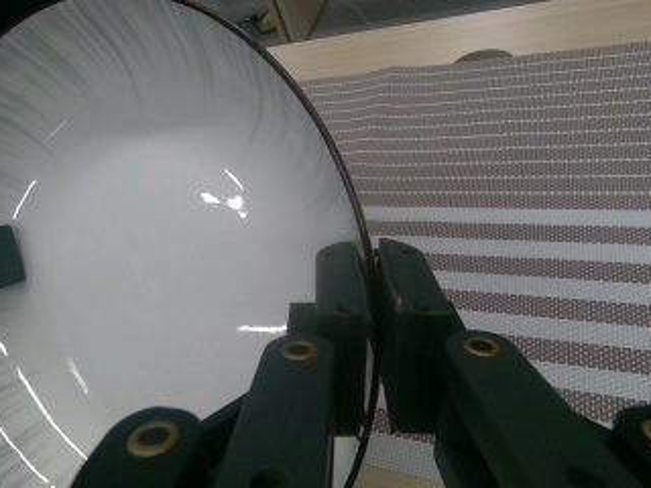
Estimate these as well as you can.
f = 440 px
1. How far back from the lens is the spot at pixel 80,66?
5.6 in
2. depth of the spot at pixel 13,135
6.4 in
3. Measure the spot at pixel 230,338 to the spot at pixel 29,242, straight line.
3.7 in
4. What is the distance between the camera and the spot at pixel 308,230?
5.3 in
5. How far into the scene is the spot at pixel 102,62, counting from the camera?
5.5 in
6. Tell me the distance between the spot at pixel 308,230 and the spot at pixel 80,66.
3.7 in
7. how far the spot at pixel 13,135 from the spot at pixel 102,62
2.1 in
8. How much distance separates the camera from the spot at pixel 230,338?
6.3 in
